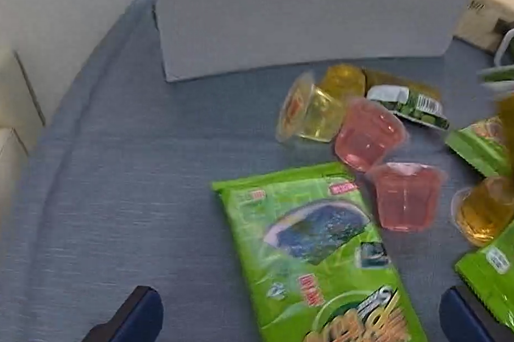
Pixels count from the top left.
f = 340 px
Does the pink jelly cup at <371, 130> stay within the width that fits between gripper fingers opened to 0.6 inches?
no
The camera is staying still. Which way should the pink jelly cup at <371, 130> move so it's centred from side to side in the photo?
left
